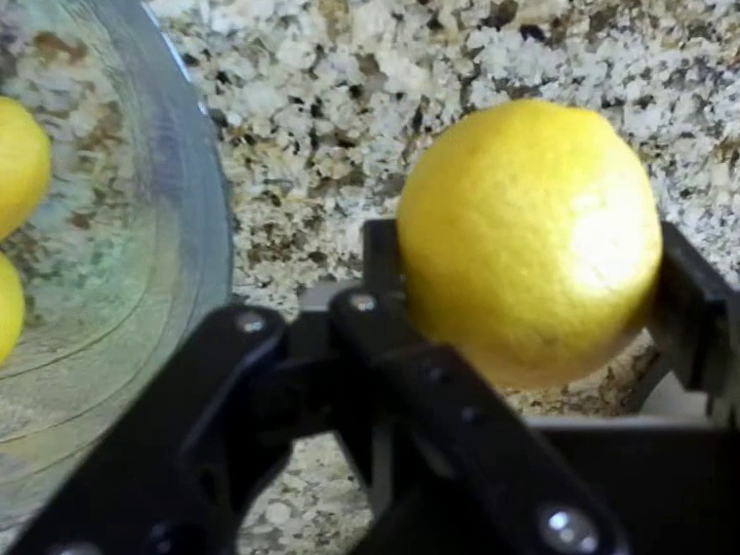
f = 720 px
Prompt: open gripper how much for the lemon at column 527, row 221, in cm? Format: JSON
Response: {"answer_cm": 5.3}

